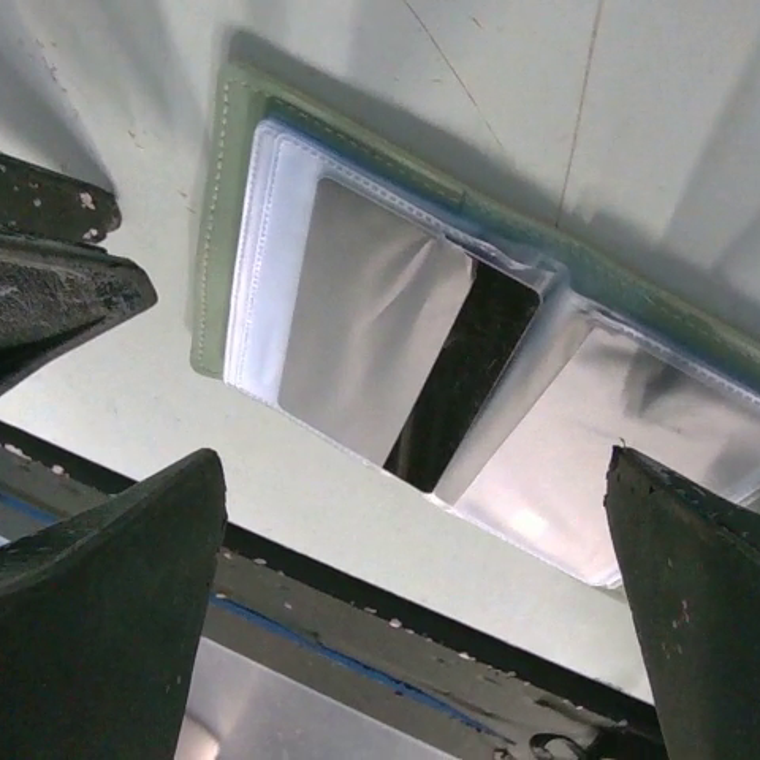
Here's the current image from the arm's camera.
the green cover at x=255, y=95 distance from fingertips: 3.4 inches.
